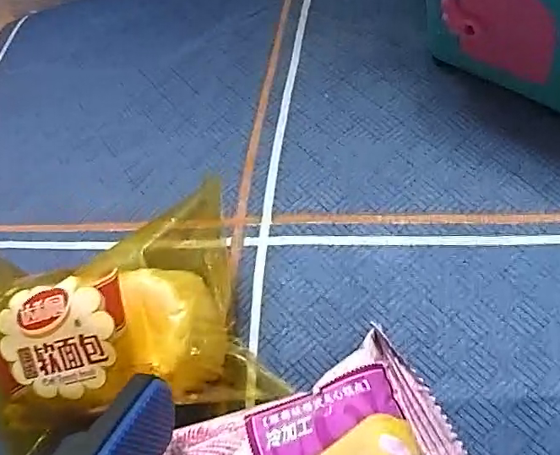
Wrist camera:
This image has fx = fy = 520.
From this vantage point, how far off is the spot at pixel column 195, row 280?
140 millimeters
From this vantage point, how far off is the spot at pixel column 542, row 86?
161 millimeters
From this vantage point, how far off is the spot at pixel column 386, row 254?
163 millimeters
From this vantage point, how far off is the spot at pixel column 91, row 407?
133 millimeters
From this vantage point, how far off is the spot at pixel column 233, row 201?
187 millimeters
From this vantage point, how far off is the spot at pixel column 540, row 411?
129 millimeters
